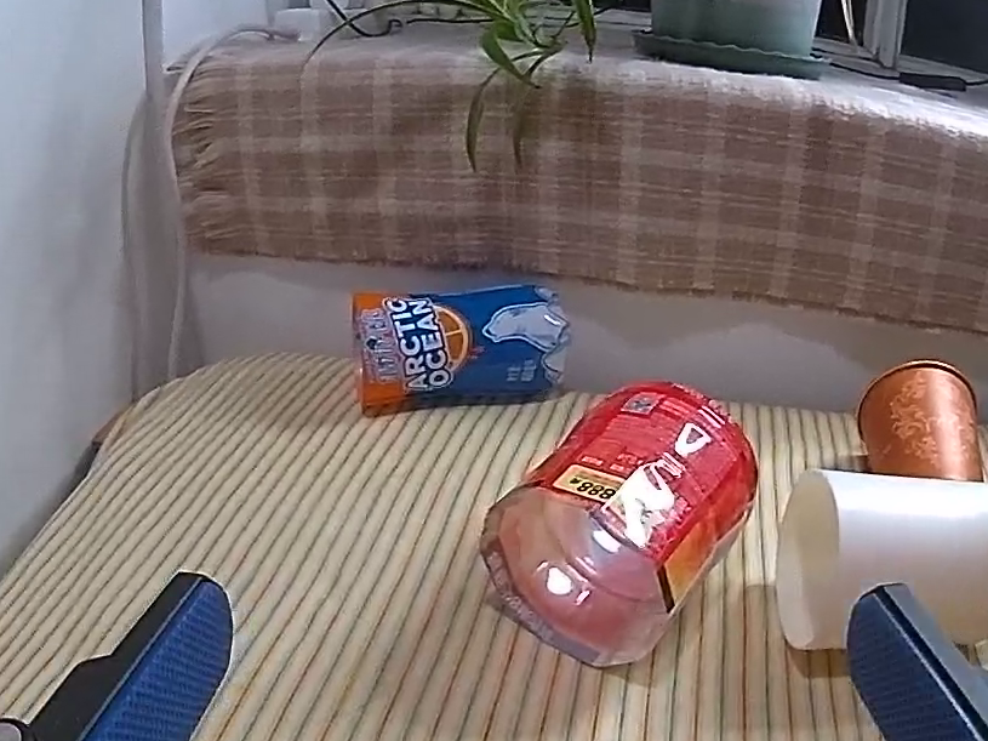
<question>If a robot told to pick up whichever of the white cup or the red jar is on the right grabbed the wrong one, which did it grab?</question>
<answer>the red jar</answer>
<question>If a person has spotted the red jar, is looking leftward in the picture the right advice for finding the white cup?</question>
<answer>no</answer>
